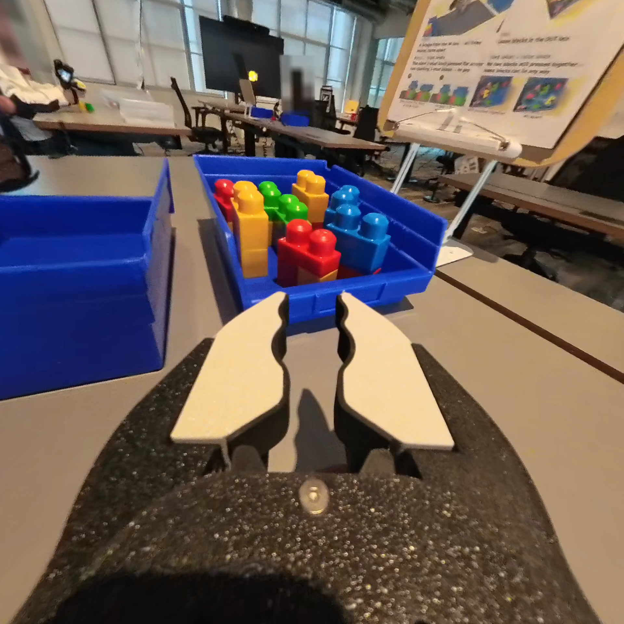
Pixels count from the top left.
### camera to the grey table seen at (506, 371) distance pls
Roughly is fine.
25 centimeters

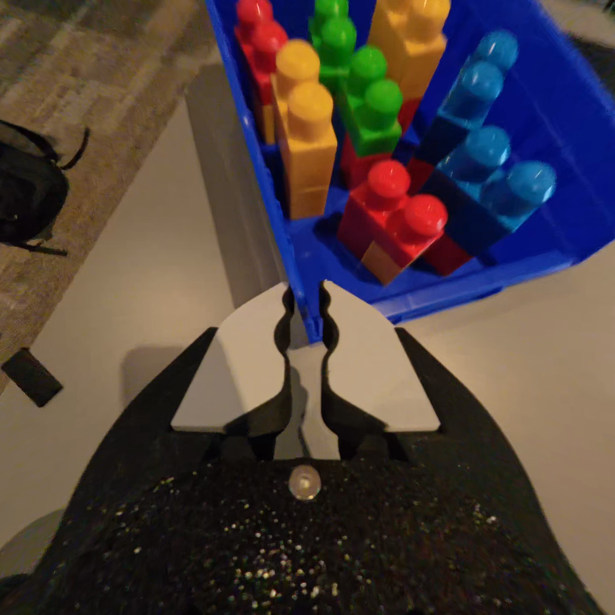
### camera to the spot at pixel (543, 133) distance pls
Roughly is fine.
18 centimeters

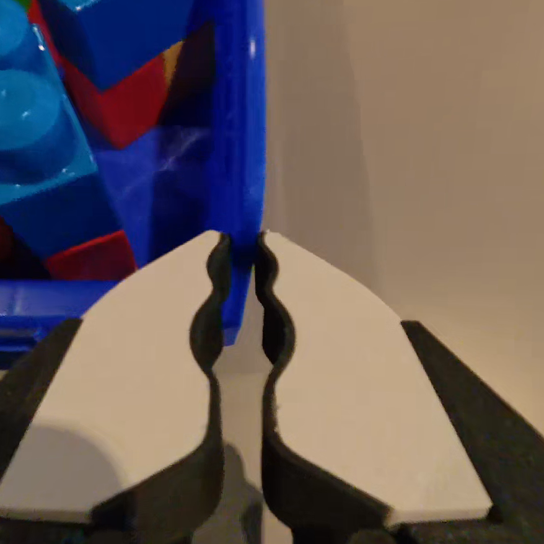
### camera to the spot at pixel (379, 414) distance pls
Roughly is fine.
8 centimeters

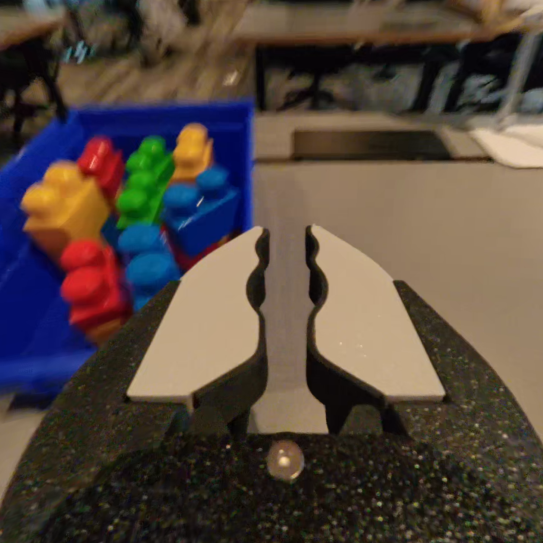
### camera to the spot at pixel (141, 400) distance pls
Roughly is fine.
7 centimeters

